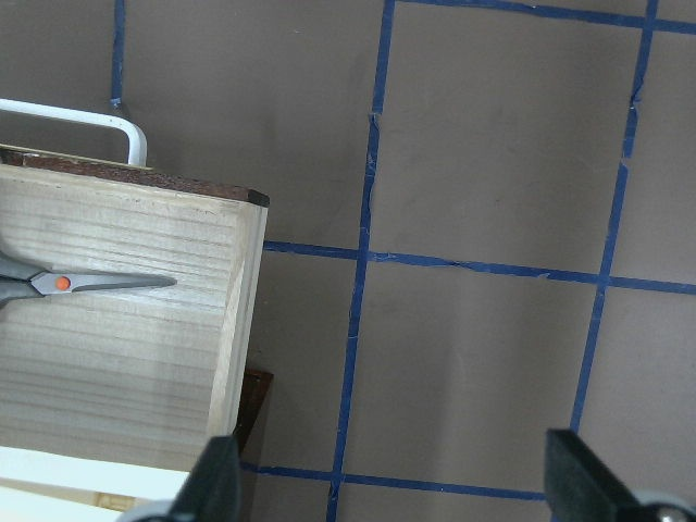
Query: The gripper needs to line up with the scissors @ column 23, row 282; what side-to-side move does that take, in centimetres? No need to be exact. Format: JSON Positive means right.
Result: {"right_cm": -25}
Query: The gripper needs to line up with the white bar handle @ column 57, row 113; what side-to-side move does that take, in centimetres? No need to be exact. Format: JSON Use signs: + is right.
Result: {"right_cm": -21}
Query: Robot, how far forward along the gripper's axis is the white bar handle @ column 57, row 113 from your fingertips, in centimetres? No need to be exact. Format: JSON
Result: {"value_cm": 19}
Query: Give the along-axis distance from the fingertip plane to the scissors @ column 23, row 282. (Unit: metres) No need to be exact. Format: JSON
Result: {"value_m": 0.21}
